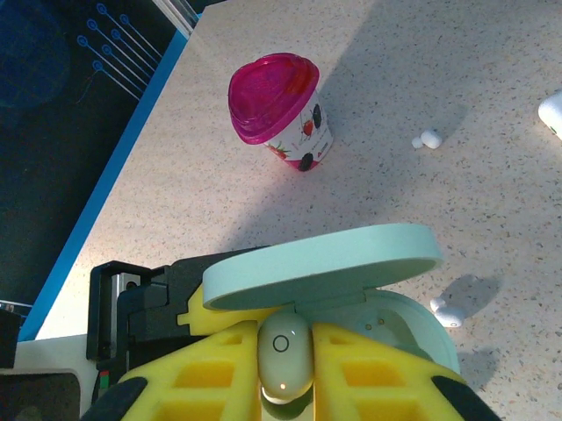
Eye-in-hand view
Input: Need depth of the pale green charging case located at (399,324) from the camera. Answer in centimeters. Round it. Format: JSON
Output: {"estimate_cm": 9}
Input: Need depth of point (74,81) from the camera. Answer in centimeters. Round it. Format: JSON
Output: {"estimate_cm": 59}
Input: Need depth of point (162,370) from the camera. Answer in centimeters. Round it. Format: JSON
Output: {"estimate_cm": 7}
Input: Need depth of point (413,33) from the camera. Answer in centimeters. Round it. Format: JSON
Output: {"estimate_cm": 41}
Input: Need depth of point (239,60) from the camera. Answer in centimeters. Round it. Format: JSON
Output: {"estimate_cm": 57}
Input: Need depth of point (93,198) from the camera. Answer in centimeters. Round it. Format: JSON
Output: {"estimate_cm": 63}
